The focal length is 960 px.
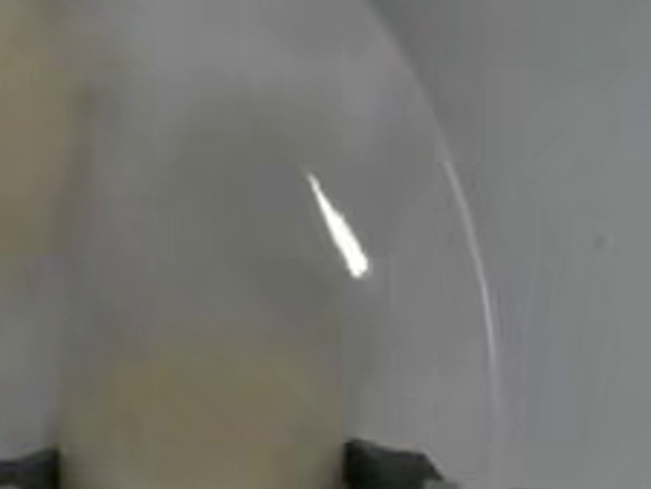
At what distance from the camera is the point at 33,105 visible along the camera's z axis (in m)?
0.218

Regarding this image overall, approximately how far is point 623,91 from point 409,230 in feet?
0.327

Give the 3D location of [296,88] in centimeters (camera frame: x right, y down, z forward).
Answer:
(-0.8, -3.8, 23.6)

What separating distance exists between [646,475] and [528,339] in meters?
0.062

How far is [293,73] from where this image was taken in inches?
9.27

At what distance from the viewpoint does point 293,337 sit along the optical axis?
24.6cm

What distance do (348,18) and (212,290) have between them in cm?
7.4

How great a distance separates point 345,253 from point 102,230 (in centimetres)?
6.2

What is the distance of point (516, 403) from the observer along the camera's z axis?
0.948ft

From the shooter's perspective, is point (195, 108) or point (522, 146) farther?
point (522, 146)

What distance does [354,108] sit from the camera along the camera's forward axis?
23.9 cm

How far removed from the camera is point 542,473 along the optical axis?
293 millimetres

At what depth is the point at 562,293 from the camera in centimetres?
29.7

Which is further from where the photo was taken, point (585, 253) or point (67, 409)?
point (585, 253)

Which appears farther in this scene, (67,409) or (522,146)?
(522,146)

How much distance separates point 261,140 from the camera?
238 mm

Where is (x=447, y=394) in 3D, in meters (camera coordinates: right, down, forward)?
(0.030, 0.039, 0.255)

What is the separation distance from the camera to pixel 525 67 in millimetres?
290

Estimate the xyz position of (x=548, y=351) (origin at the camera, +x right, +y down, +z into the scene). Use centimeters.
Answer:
(6.4, 3.1, 29.4)

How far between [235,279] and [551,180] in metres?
0.106

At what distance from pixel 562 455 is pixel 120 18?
0.594 feet
